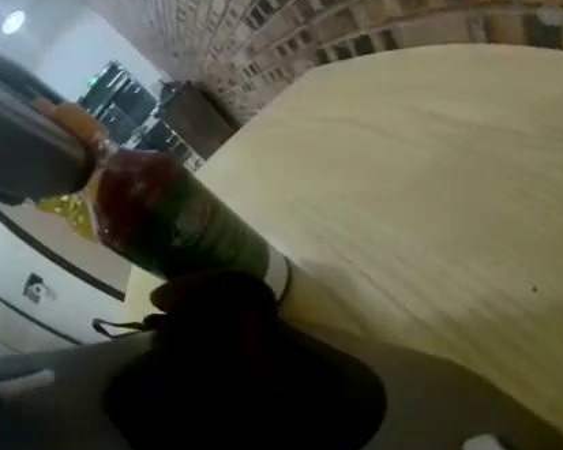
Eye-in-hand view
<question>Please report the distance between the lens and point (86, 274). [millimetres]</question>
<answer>It's about 988 millimetres away.</answer>
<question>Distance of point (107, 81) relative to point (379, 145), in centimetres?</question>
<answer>About 599.2 centimetres, straight-line.</answer>
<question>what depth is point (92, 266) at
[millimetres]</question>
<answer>Roughly 1058 millimetres.</answer>
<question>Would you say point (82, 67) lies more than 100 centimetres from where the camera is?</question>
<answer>Yep</answer>
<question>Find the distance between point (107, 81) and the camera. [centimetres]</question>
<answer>About 311.3 centimetres.</answer>
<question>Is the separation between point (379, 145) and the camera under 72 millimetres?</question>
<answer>Nope</answer>
